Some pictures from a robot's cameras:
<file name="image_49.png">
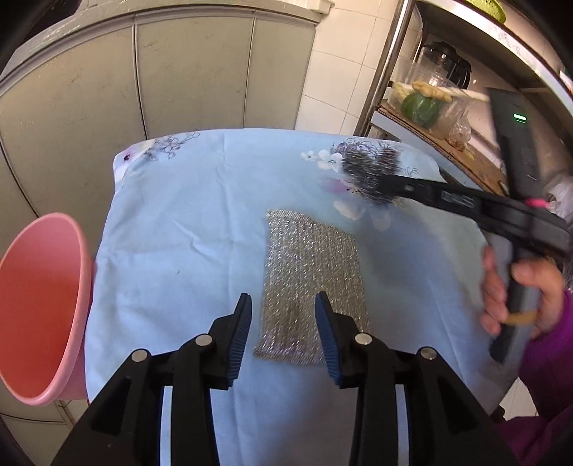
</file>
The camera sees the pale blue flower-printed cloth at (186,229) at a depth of 19 cm.
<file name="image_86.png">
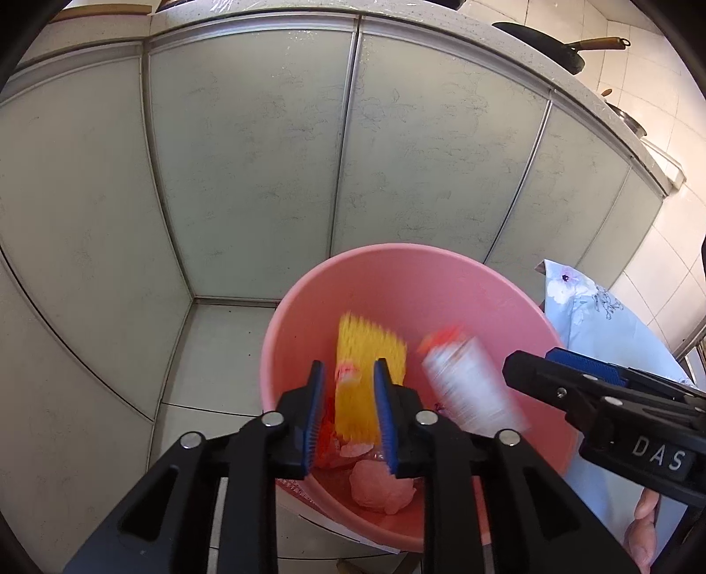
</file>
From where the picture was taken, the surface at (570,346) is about 19 cm away.
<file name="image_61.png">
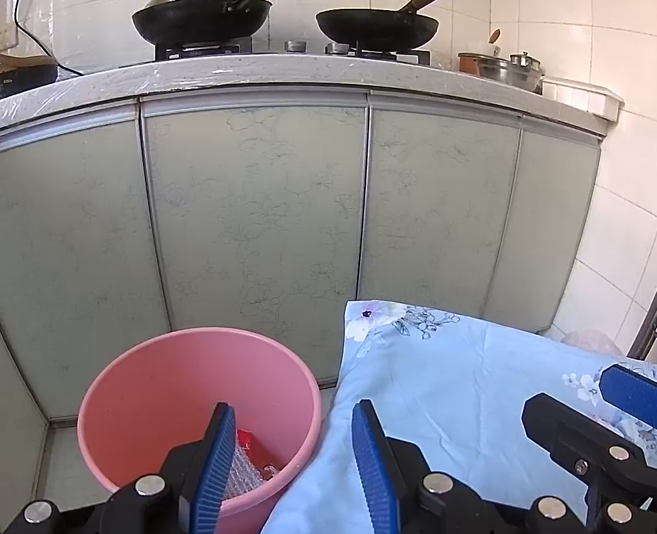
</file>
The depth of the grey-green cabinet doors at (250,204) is 68 cm.
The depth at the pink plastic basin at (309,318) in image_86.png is 19 cm.
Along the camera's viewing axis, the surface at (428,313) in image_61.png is 45 cm out.
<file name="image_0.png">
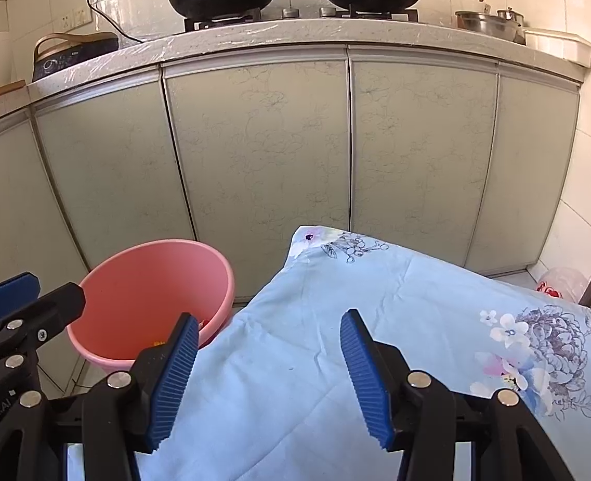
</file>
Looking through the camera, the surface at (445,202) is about 79 cm away.
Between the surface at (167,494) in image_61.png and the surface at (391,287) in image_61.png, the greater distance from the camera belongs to the surface at (391,287) in image_61.png.
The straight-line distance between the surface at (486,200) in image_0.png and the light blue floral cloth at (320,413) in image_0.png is 81 cm.
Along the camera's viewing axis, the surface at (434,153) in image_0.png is 71 cm out.
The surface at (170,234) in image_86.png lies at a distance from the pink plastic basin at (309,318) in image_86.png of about 54 cm.
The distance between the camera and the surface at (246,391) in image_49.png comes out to 12 cm.
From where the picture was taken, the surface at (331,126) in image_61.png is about 66 cm away.
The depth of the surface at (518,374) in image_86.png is 11 cm.
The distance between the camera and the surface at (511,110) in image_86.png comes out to 36 cm.
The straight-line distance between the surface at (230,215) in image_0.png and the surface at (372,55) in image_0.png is 50 cm.
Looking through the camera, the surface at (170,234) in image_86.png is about 52 cm away.
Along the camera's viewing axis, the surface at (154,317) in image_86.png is 49 cm out.
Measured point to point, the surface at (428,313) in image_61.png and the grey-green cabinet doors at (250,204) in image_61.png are 38 cm apart.
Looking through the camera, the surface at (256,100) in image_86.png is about 35 cm away.
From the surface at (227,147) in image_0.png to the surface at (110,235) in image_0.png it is 42 cm.
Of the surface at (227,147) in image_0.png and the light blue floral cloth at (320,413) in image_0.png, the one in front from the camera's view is the light blue floral cloth at (320,413) in image_0.png.
